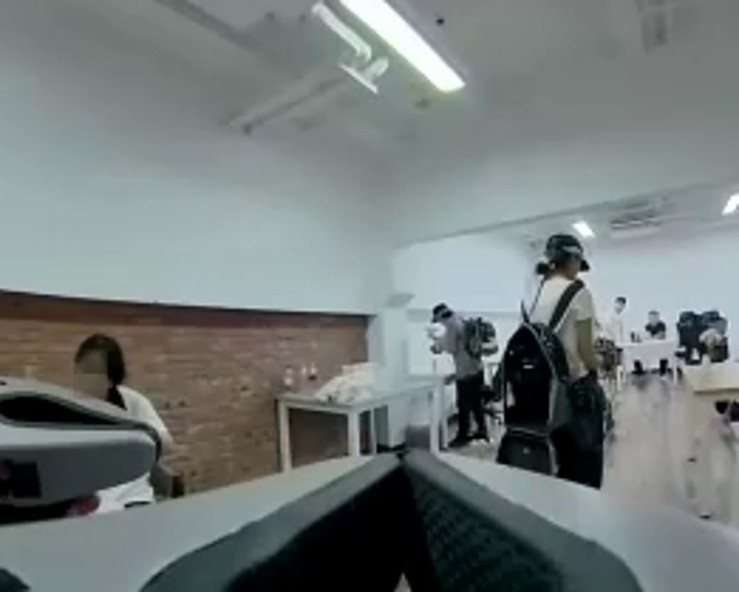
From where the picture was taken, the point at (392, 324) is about 446 centimeters away.
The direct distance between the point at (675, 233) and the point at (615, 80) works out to 400 centimeters.
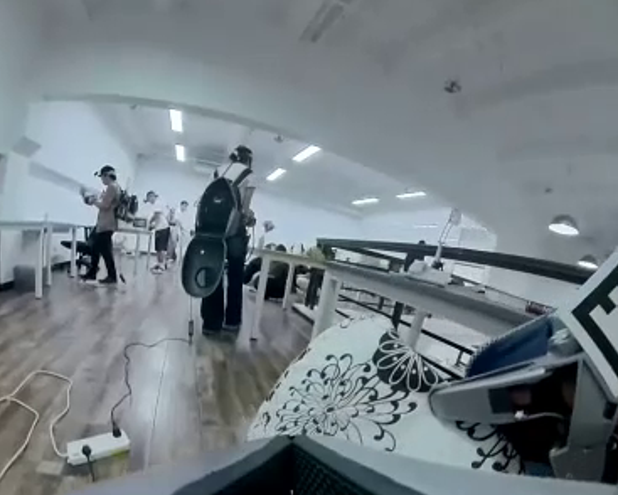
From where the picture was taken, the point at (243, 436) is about 82 centimeters away.
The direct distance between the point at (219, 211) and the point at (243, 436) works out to 152 centimeters.
